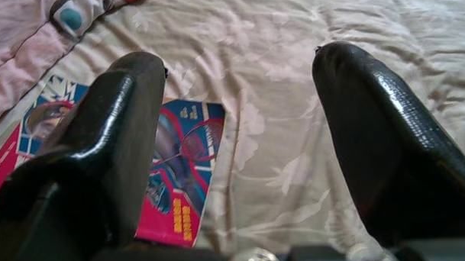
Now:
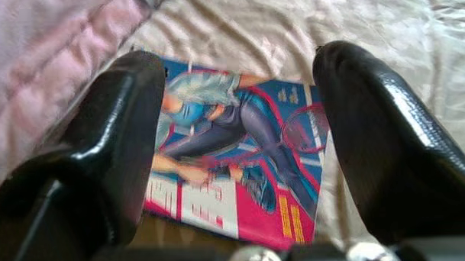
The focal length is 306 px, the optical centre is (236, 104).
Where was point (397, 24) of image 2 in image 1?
[295, 44]
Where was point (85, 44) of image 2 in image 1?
[7, 76]
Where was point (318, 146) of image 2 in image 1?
[210, 154]
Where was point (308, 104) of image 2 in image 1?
[205, 119]
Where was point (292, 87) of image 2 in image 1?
[192, 105]
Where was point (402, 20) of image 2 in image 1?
[300, 41]
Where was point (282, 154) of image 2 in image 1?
[179, 163]
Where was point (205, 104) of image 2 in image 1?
hidden
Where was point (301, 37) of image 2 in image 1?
[211, 59]
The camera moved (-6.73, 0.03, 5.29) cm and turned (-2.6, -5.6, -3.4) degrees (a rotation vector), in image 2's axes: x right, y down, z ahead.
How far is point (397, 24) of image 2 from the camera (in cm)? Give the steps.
In image 1: (295, 44)
Lens distortion: small
Without the rotation = (295, 44) rotated by (2.6, 5.6, 3.4) degrees = (332, 32)
Shift in x = 332 - 397 = -65 px
Pixels from centre = 332 - 236 = 96 px
Depth = (focal length · move right - pixels from centre · move ahead) / shift = (306 · (-6.73) - 96 · 5.29) / (-65) = (-2059.38 - 507.84) / (-65) = -2567.22 / (-65) = 39.5 cm
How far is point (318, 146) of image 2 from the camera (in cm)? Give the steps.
In image 1: (210, 154)
Lens distortion: small
Without the rotation = (210, 154) rotated by (2.6, 5.6, 3.4) degrees = (238, 139)
Shift in x = 238 - 318 = -80 px
Pixels from centre = 238 - 236 = 2 px
Depth = (focal length · move right - pixels from centre · move ahead) / shift = (306 · (-6.73) - 2 · 5.29) / (-80) = (-2059.38 - 10.58) / (-80) = -2069.96 / (-80) = 25.9 cm
